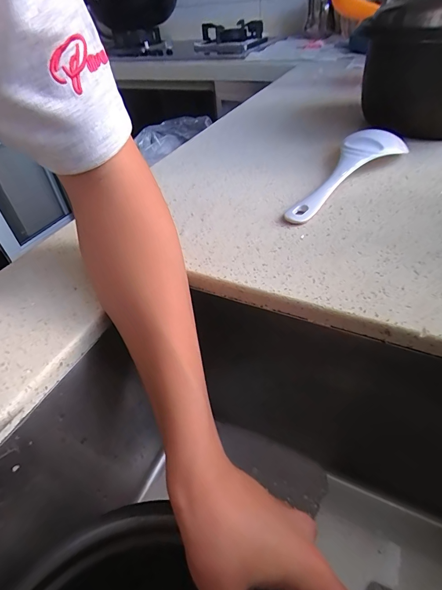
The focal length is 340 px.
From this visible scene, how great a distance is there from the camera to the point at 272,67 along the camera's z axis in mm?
901

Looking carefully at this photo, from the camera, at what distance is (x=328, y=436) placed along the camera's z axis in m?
0.57

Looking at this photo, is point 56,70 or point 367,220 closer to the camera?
point 56,70

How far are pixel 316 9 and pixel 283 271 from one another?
4.035 ft

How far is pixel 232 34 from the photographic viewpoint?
3.786 ft

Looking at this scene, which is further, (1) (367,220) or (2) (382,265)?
(1) (367,220)

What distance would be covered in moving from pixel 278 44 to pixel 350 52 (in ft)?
1.33

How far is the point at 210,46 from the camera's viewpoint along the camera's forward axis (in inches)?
46.03

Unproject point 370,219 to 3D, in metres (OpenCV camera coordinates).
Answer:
(0.137, -0.069, 0.309)

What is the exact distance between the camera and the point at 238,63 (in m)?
1.00

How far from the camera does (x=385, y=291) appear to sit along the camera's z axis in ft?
0.79

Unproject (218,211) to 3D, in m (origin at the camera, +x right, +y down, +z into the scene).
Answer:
(-0.002, -0.084, 0.341)

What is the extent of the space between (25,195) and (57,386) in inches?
66.93

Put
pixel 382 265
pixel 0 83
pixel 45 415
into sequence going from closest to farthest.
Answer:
pixel 0 83 → pixel 45 415 → pixel 382 265

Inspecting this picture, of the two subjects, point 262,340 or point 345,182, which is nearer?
point 345,182

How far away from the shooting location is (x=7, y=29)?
16.5 centimetres

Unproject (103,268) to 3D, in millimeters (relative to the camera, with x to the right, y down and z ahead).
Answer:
(-80, -18, 231)

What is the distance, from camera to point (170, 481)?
0.20 meters

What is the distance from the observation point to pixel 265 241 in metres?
0.29

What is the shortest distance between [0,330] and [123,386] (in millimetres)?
101

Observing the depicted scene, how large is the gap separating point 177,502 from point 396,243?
25.1cm

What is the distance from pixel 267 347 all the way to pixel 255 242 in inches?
11.73

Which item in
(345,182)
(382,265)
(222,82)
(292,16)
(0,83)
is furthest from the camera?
(292,16)
